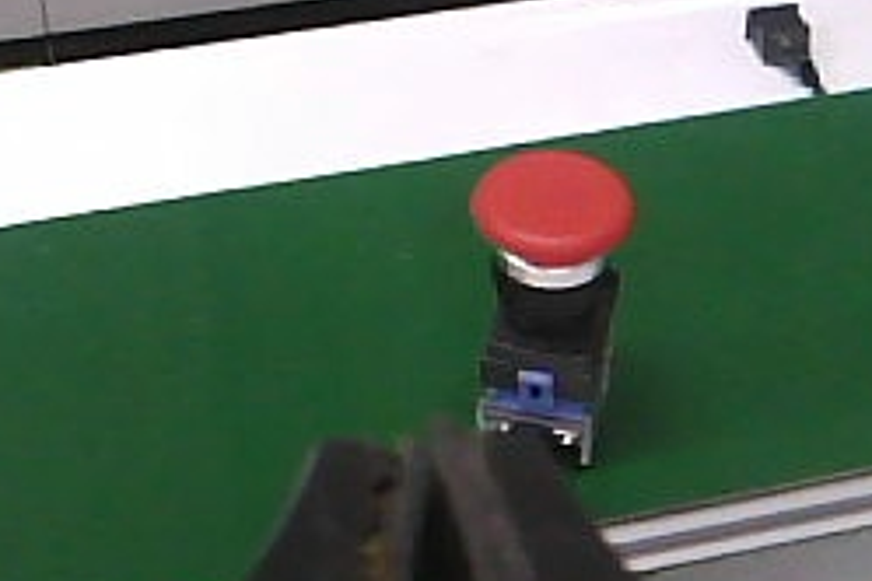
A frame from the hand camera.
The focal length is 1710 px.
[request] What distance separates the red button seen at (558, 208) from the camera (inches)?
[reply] The camera is 15.8 inches from the red button seen at (558, 208).
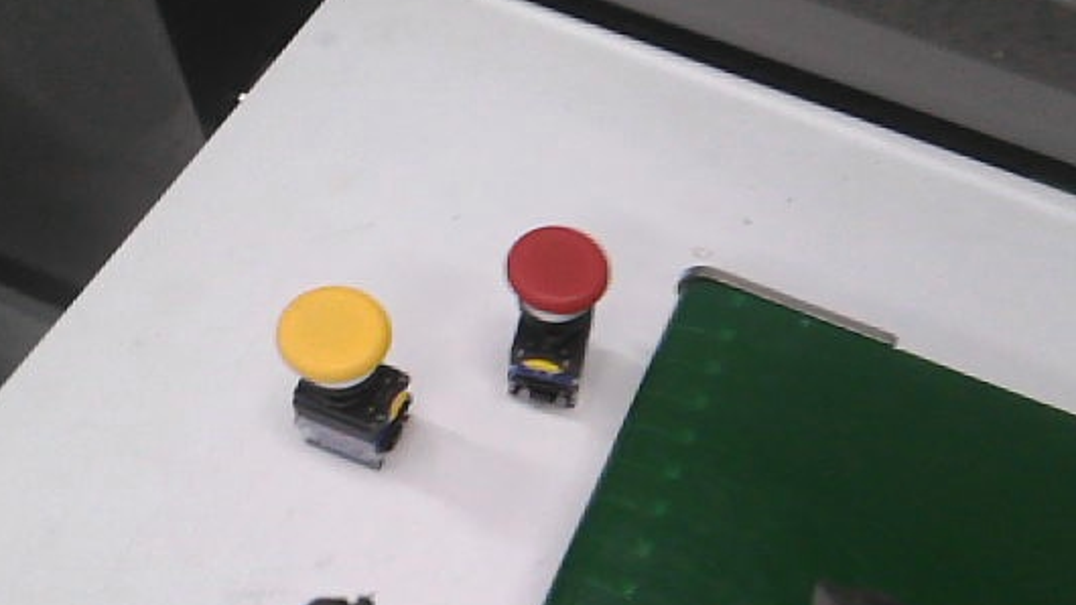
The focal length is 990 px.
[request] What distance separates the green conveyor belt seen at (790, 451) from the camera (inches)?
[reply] The camera is 13.4 inches from the green conveyor belt seen at (790, 451).
